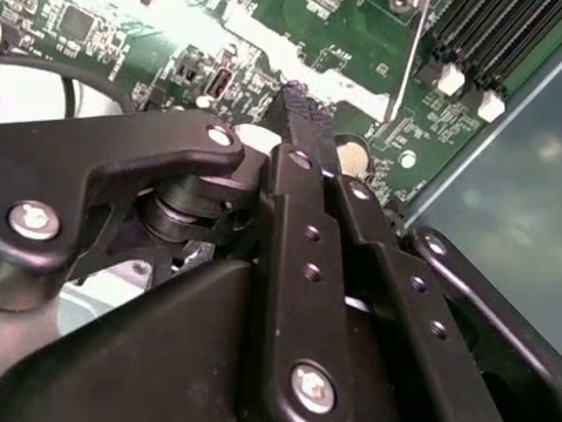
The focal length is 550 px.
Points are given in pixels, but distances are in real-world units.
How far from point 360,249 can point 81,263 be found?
0.051 m

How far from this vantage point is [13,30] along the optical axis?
0.665 ft

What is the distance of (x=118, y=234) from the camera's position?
103mm

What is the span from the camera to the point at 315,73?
0.216 meters

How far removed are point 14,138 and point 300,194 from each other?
0.053 metres

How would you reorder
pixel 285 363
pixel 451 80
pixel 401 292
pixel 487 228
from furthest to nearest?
1. pixel 487 228
2. pixel 451 80
3. pixel 401 292
4. pixel 285 363

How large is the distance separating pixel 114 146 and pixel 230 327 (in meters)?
0.037

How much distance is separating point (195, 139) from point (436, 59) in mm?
125

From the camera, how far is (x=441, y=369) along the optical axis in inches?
3.11

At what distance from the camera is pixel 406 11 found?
201mm

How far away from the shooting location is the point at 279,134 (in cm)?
14.3

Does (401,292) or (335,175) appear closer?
(401,292)

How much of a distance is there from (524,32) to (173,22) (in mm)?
134

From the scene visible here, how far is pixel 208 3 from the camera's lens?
19.8cm

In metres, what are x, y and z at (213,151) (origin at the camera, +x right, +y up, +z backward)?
(-0.013, 0.012, -0.107)

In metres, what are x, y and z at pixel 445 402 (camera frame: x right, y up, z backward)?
(0.021, -0.025, -0.073)

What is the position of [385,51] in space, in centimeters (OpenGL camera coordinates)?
(4.1, 6.2, -21.1)

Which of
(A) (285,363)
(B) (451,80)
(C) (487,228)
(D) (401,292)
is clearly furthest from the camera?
(C) (487,228)

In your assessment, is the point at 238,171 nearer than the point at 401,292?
No

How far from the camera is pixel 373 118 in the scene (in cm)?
22.9

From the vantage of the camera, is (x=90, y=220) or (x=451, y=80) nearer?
(x=90, y=220)

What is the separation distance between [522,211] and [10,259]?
20.3 cm

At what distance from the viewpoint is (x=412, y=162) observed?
9.46 inches
